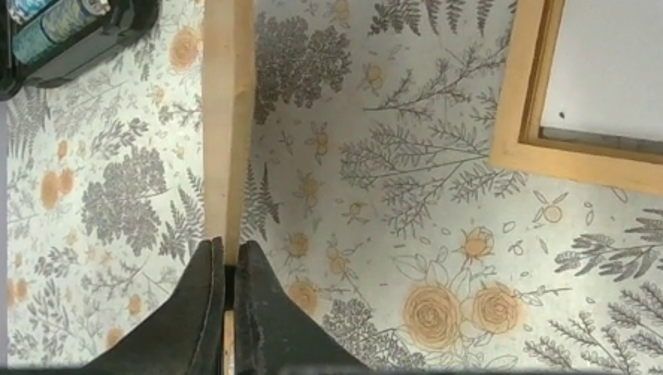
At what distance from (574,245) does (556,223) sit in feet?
0.049

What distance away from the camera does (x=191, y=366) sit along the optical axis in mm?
76

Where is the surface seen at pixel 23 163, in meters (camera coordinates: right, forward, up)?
(-0.390, 0.769, 0.030)

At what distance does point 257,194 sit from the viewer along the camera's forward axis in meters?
0.514

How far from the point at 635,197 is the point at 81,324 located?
0.550 metres

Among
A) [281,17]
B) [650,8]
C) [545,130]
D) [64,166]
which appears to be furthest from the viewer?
[64,166]

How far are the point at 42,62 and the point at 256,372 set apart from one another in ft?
2.154

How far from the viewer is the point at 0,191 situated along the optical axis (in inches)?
33.05

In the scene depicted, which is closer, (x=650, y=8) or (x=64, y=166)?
(x=650, y=8)

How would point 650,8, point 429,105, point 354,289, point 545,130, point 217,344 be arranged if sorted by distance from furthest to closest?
point 354,289
point 429,105
point 545,130
point 650,8
point 217,344

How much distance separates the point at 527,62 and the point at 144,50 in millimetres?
389

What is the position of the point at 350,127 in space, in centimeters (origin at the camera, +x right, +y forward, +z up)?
(1.1, 45.8, 4.2)

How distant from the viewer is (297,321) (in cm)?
9.4

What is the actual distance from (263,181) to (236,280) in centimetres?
39.6

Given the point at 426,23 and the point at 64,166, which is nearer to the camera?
the point at 426,23

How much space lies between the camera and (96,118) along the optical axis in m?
0.664

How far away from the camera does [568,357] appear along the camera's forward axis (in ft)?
1.202

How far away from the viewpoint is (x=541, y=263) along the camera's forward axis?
0.377 meters

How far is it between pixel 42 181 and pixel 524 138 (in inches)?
22.93

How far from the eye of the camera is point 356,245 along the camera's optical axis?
45.3 cm

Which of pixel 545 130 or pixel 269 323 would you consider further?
pixel 545 130

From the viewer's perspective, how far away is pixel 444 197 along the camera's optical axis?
41.3 centimetres

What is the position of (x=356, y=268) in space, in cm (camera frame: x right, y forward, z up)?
(1.5, 45.2, -5.5)
